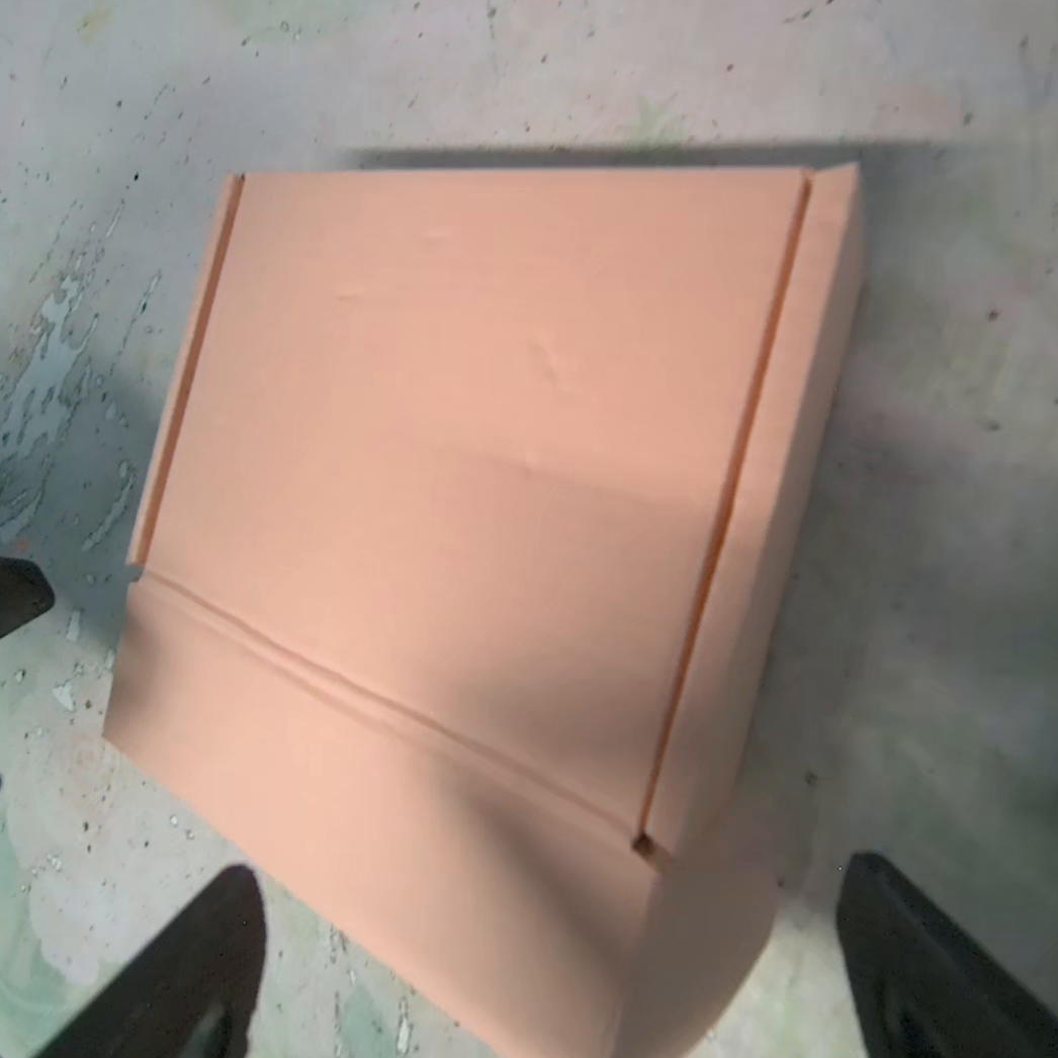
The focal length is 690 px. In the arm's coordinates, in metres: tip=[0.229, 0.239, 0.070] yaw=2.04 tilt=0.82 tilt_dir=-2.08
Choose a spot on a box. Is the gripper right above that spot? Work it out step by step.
Box: pixel (475, 495)
Where the gripper would land: (586, 864)
Error right in the picture ≈ -0.020 m
Error up in the picture ≈ 0.057 m
Picture right, in the arm's axes = (cos(yaw), sin(yaw)) = (cos(2.04), sin(2.04)) = (-0.452, 0.892)
Picture up, in the arm's axes = (-sin(yaw), cos(yaw)) = (-0.892, -0.452)
Move = error right × picture right + error up × picture up = -0.020 × (-0.452, 0.892) + 0.057 × (-0.892, -0.452) = (-0.042, -0.044) m
Target = tip + move = (0.229, 0.239) + (-0.042, -0.044) = (0.187, 0.195) m
Length of the move = √((-0.042)² + (-0.044)²) = 0.061 m
Lined up (within 0.02 m)? 0.061 ≥ 0.02, so no
